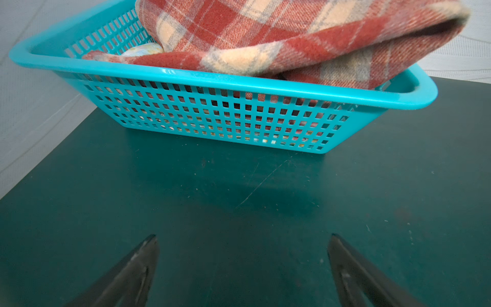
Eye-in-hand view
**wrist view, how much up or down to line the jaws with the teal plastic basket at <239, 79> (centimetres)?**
up 7.4 cm

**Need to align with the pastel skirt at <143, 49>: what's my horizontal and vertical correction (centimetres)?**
left 13.7 cm, up 9.6 cm

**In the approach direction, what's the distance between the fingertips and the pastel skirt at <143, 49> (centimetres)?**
21.6 cm

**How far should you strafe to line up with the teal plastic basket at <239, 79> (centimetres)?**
left 0.1 cm

